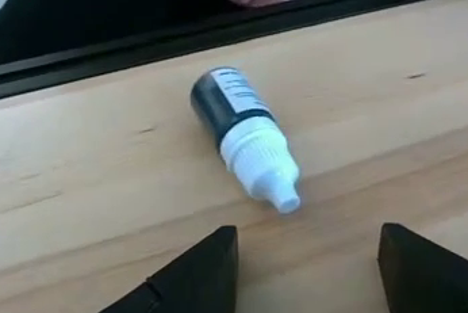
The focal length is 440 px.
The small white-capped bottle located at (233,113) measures 0.017 metres across.
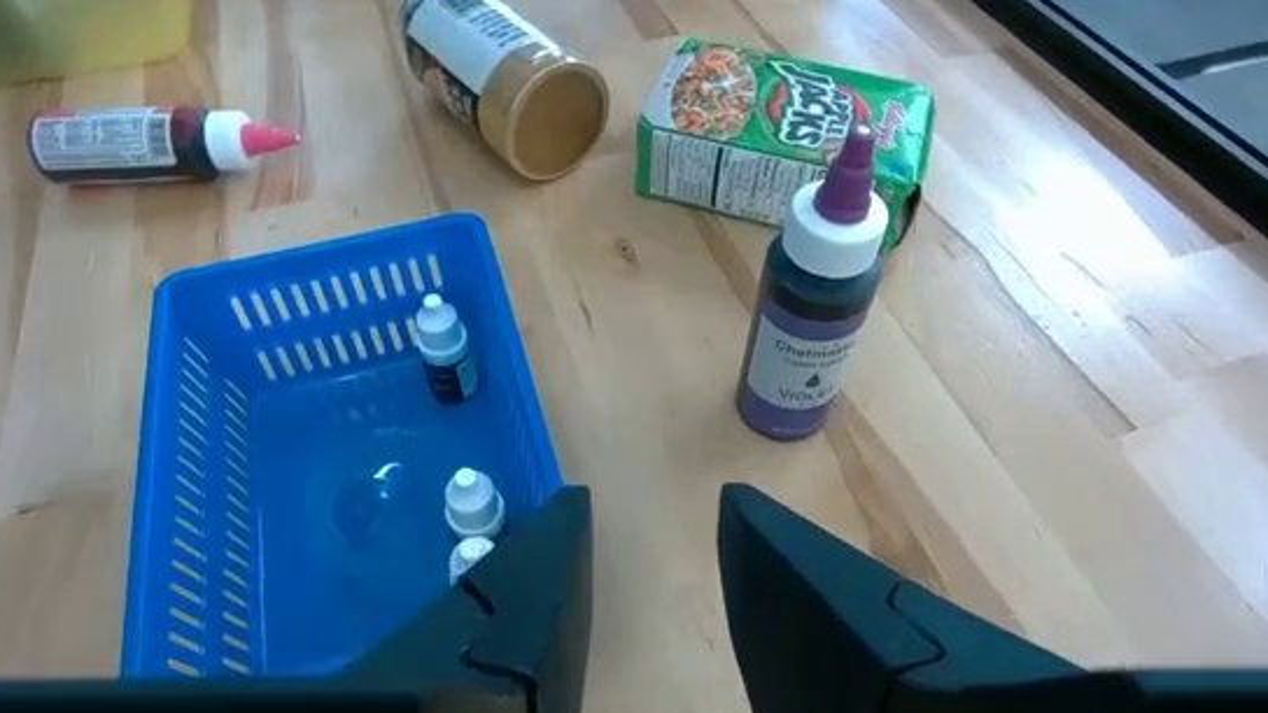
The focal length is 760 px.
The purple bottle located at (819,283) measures 0.033 metres across.
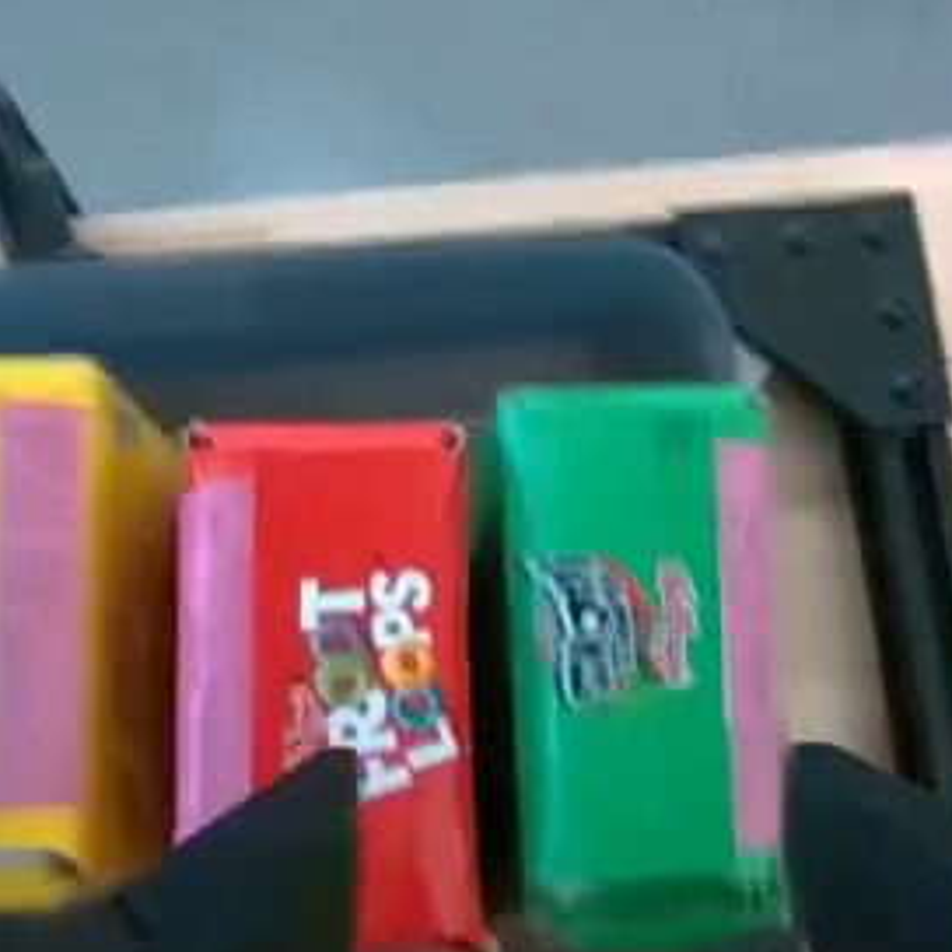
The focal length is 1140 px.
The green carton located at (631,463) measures 0.035 metres across.
